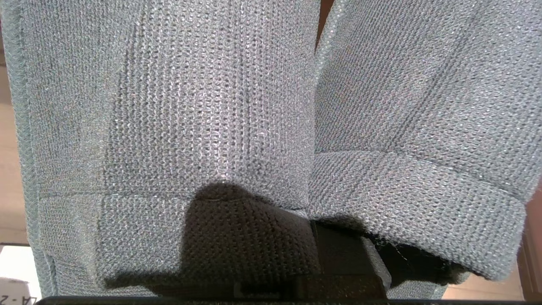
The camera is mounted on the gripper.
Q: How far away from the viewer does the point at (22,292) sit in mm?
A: About 369mm
